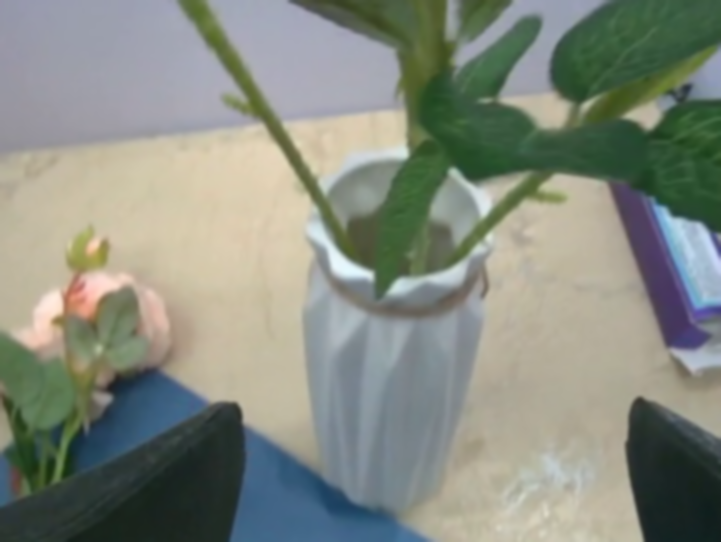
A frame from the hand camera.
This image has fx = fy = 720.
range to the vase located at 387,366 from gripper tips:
14.3 centimetres
